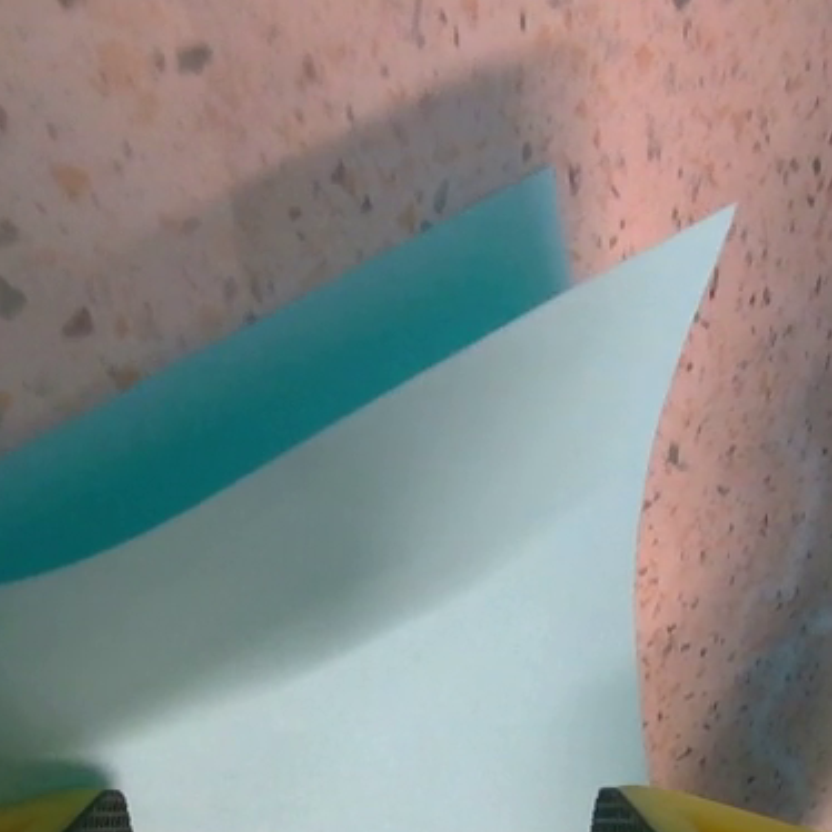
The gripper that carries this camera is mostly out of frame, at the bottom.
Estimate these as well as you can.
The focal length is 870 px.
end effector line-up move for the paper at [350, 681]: 0.1 centimetres to the left / 0.2 centimetres up
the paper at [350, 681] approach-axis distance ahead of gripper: 2.1 centimetres
